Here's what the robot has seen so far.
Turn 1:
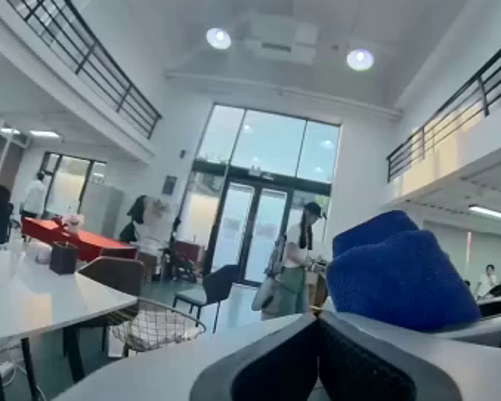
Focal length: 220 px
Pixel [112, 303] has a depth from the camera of 0.74 metres.
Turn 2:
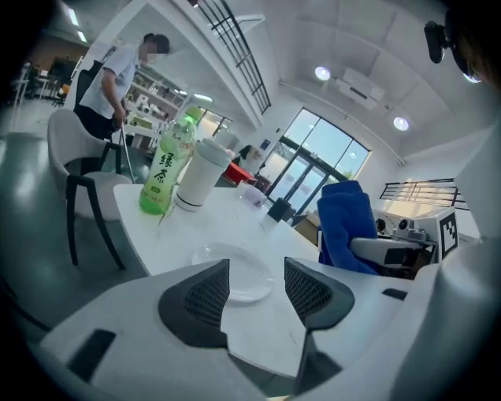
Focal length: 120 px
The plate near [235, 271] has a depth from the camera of 0.21 metres.
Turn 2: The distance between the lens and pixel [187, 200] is 0.28 metres.
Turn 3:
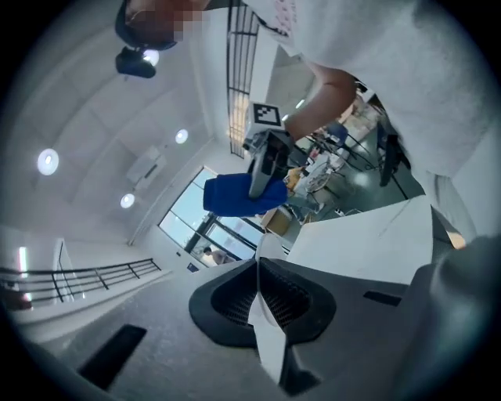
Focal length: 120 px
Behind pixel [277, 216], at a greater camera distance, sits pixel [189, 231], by 1.09 metres.
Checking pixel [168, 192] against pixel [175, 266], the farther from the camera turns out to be pixel [168, 192].
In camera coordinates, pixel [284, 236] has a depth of 3.49 metres.
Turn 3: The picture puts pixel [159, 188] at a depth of 4.41 metres.
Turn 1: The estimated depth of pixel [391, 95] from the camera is 4.52 metres.
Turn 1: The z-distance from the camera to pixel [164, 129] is 5.85 metres.
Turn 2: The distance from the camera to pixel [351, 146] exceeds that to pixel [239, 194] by 3.14 metres.
